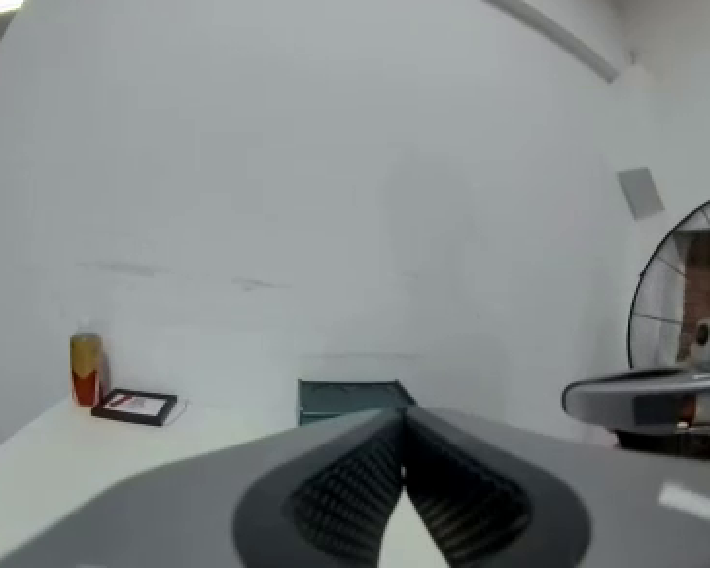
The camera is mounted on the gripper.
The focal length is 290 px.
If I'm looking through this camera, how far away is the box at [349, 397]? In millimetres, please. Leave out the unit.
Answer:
596
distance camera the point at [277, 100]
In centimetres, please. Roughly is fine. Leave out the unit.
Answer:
59
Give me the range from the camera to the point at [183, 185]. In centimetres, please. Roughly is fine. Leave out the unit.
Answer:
57
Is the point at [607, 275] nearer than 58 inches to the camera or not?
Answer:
Yes
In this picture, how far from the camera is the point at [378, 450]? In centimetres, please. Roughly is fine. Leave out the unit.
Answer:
9
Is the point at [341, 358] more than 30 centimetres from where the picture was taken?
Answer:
Yes
